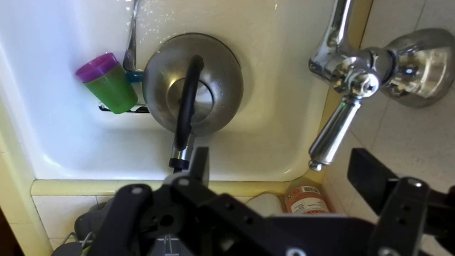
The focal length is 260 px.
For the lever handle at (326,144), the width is 0.6 in.
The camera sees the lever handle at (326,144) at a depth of 7.7 in.
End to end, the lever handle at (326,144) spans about 2.5 in.
